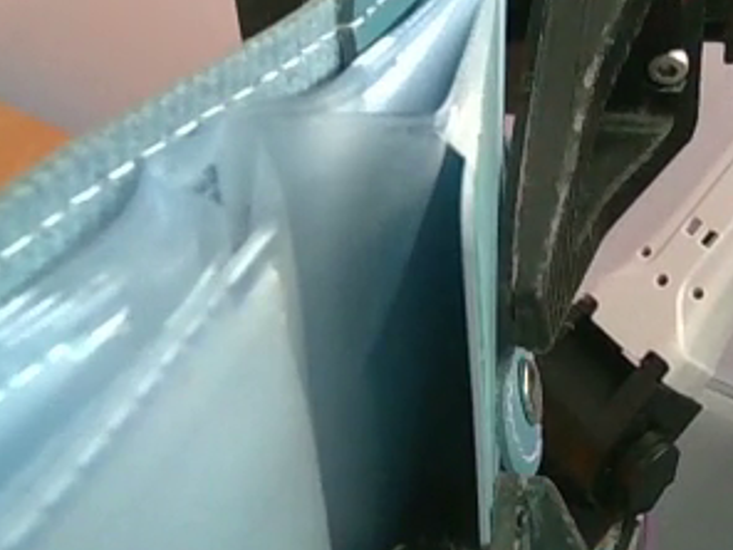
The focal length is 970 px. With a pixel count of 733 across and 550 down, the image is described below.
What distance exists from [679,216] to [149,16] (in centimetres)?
46.3

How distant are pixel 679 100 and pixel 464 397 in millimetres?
89

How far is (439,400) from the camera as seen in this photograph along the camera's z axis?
9.5 cm

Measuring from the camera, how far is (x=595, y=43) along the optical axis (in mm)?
126

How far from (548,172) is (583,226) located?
0.63 inches

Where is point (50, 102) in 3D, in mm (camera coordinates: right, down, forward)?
(-247, -137, 786)

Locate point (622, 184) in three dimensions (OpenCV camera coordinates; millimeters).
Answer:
(41, -14, 151)

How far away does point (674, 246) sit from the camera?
0.45m

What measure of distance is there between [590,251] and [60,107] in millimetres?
711

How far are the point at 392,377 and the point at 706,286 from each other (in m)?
0.38

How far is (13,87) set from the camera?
0.79 meters

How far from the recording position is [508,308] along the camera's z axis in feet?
0.38

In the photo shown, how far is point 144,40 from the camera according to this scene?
75.6cm

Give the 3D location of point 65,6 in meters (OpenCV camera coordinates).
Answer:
(-0.229, -0.206, 0.754)

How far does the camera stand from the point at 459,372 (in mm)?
95

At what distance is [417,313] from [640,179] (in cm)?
7.9

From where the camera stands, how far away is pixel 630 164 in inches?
6.09

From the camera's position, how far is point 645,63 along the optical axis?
0.16 m
